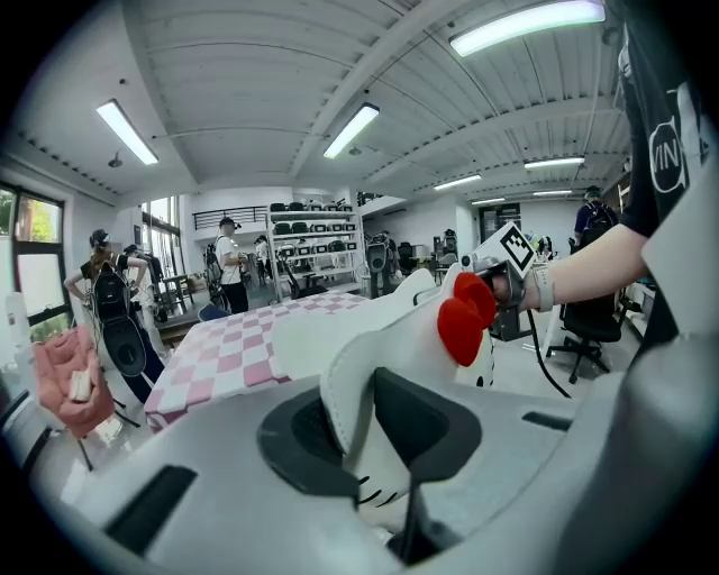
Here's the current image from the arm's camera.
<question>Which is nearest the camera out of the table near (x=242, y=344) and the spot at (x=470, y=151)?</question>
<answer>the table near (x=242, y=344)</answer>
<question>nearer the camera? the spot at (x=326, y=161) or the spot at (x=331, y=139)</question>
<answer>the spot at (x=331, y=139)</answer>
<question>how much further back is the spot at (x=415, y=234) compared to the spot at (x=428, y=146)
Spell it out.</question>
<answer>three hundred eighteen centimetres</answer>
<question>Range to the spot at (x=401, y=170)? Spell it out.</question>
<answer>three hundred forty-seven centimetres</answer>
